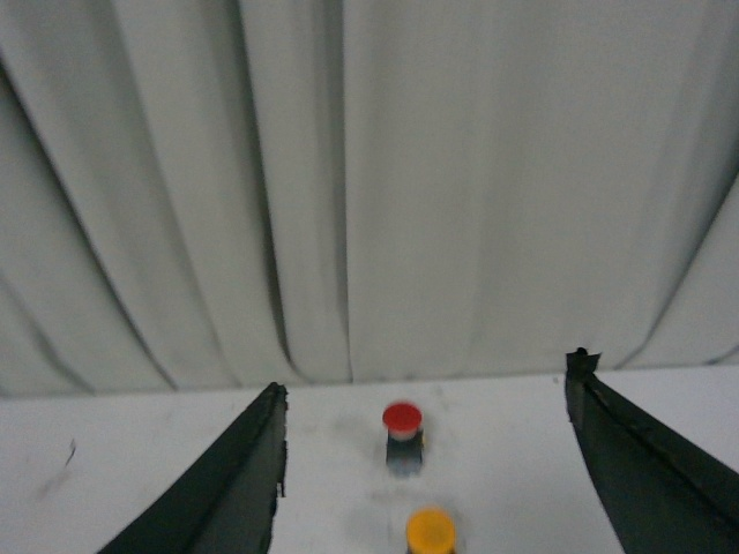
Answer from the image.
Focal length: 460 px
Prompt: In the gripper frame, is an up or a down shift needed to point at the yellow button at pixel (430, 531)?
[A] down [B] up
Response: [A]

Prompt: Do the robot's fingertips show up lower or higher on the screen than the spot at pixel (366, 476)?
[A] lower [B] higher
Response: [B]

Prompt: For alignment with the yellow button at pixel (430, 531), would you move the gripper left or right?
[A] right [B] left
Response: [A]

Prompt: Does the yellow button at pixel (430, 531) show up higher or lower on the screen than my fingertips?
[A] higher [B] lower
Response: [B]

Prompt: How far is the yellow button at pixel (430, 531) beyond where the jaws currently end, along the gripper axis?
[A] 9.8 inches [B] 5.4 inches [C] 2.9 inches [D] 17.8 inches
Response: [B]

